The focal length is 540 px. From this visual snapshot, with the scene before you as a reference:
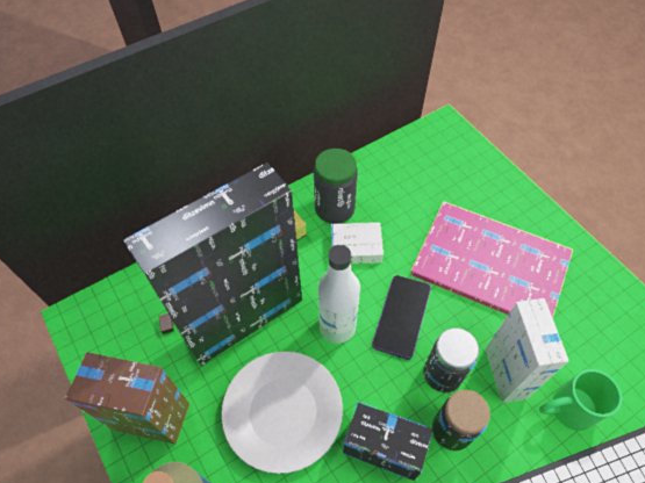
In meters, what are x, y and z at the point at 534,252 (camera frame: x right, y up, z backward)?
(0.369, -0.019, -0.937)

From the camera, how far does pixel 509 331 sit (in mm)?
751

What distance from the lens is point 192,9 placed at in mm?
2417

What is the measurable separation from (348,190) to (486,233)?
26.3cm

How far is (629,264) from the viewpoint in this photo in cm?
170.3

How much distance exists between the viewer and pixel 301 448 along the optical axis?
77.3 cm

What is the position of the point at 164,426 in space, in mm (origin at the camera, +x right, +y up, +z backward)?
(-214, -251, -726)

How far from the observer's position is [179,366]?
0.85 m

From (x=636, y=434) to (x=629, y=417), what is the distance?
0.105ft

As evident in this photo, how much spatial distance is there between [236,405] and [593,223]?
57.32 inches

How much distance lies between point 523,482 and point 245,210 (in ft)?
1.75

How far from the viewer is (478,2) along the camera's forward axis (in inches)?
95.48

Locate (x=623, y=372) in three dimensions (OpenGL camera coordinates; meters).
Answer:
(0.472, -0.205, -0.837)

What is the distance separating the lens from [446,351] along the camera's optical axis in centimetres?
73.6

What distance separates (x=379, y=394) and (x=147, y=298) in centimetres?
41.9

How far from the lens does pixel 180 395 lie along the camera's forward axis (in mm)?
770

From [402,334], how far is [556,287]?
27.5 cm

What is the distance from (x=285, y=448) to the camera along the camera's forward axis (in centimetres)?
77.6
